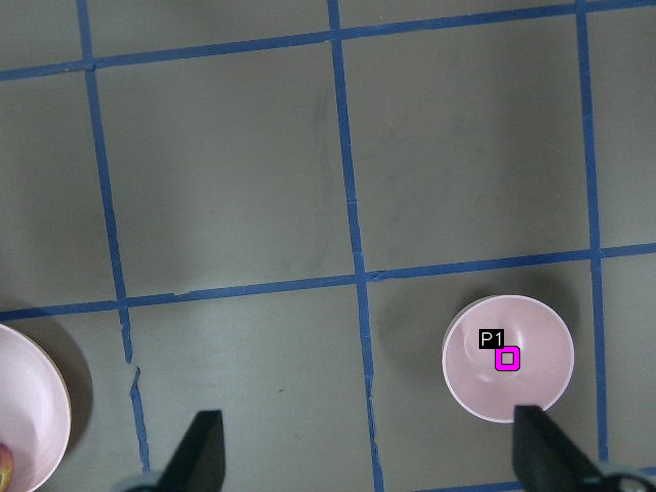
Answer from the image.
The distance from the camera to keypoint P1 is 0.48 metres.
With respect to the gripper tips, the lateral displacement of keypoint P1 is 0.16 metres right.
